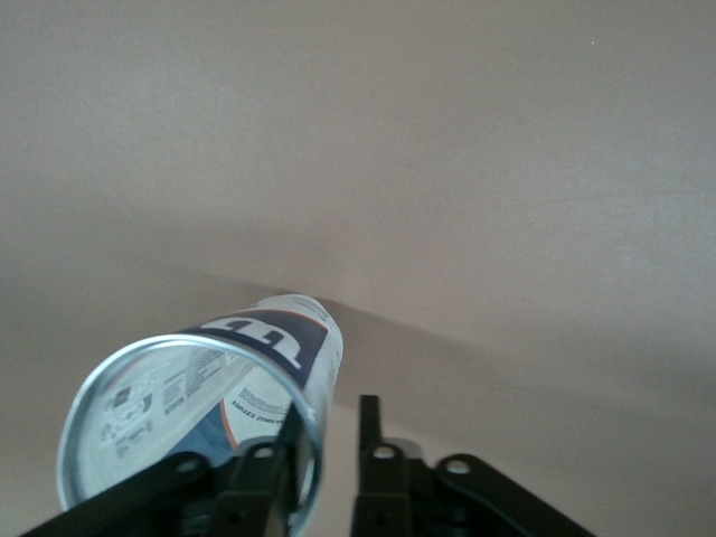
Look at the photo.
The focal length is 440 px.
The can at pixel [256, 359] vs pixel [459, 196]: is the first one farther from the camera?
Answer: No.
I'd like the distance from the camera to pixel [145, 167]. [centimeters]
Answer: 32.8 cm.
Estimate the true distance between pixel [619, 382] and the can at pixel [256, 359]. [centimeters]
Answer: 28.6 cm.
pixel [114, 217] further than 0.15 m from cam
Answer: Yes.
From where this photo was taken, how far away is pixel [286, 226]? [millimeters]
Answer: 322 mm.
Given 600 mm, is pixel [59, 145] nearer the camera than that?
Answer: Yes.
